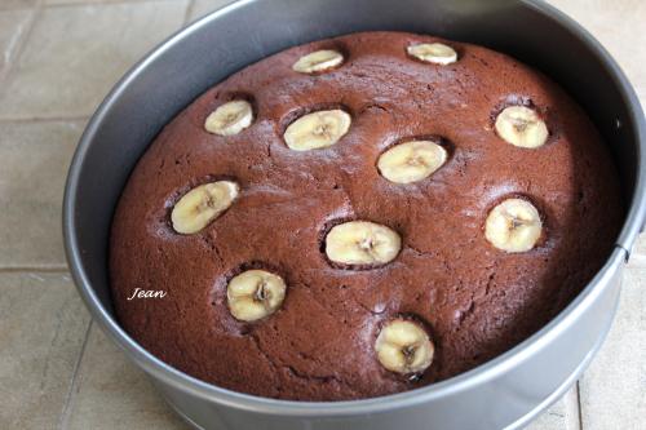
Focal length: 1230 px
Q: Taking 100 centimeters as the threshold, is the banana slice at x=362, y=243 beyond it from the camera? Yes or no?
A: no
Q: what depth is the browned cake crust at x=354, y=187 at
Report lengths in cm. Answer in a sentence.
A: It's 55.2 centimeters away.
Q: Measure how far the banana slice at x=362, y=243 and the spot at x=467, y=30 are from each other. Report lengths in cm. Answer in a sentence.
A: The distance is about 16.3 centimeters.
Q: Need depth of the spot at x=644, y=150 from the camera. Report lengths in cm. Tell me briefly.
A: 53.0 centimeters from the camera.
